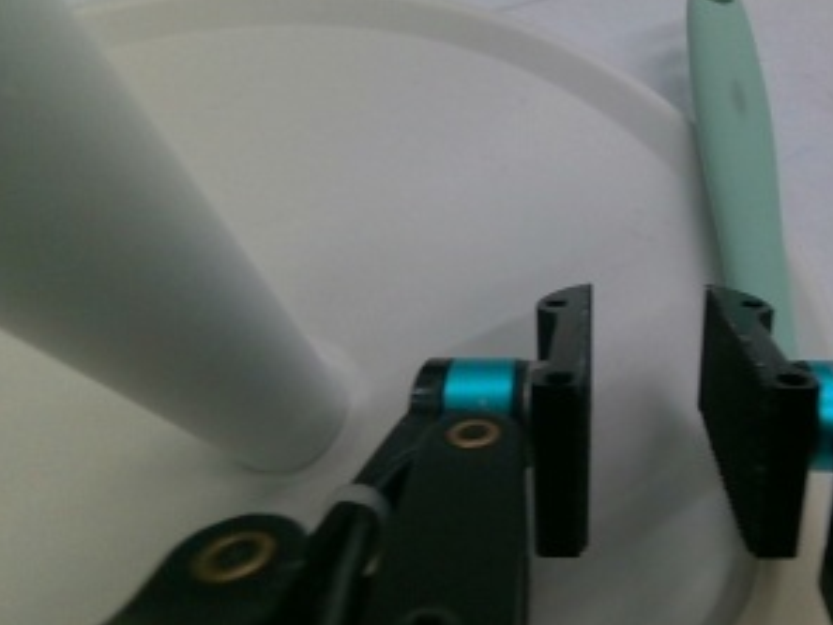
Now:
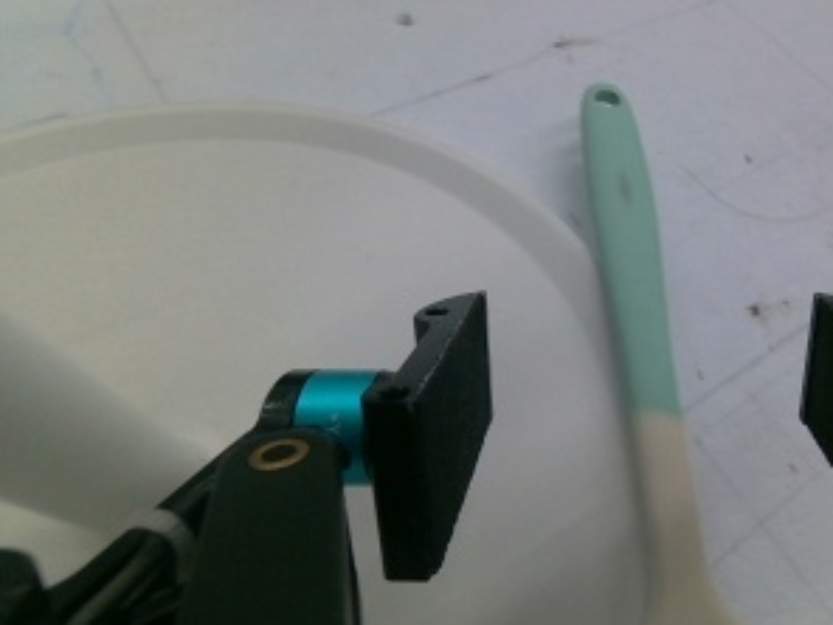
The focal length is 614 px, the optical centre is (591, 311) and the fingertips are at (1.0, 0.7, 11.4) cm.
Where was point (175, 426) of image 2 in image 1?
[319, 347]
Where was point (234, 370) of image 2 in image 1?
[369, 288]
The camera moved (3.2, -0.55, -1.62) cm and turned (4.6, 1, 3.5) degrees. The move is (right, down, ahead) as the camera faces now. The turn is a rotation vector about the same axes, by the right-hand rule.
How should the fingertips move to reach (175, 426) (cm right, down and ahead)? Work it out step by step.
In image 1: (319, 347)
Lens distortion: small
Corrected for the turn = (319, 347) rotated by (-4.6, -1, -3.5) degrees = (308, 414)
Disparity in x = 308 - 175 = 133 px
Pixels from centre = 308 - 591 = -283 px
Depth = (focal length * move right - pixels from centre * move ahead) / disparity = (614 * 3.2 - (-283) * (-1.62)) / 133 = (1964.8 - 458.46) / 133 = 1506.34 / 133 = 11.3 cm
Right of the camera = (x - centre x) * depth / focal length = (175 - 591) * 11.3 / 614 = -7.7 cm
Down from the camera = (y - centre y) * depth / focal length = (426 - 311) * 11.3 / 614 = 2.1 cm
Offset = (right, down, depth) - fingertips = (-7.7, 2.1, 11.3) - (1.0, 0.7, 11.4) = (-8.7, 1.4, -0.1) cm
Between the fingers? no
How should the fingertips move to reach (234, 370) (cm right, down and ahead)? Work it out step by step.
In image 1: (369, 288)
Lens distortion: small
Corrected for the turn = (369, 288) rotated by (-4.6, -1, -3.5) degrees = (357, 351)
Disparity in x = 357 - 234 = 123 px
Pixels from centre = 357 - 591 = -234 px
Depth = (focal length * move right - pixels from centre * move ahead) / disparity = (614 * 3.2 - (-234) * (-1.62)) / 123 = (1964.8 - 379.08) / 123 = 1585.72 / 123 = 12.9 cm
Right of the camera = (x - centre x) * depth / focal length = (234 - 591) * 12.9 / 614 = -7.5 cm
Down from the camera = (y - centre y) * depth / focal length = (370 - 311) * 12.9 / 614 = 1.2 cm
Offset = (right, down, depth) - fingertips = (-7.5, 1.2, 12.9) - (1.0, 0.7, 11.4) = (-8.5, 0.5, 1.5) cm
Between the fingers? no
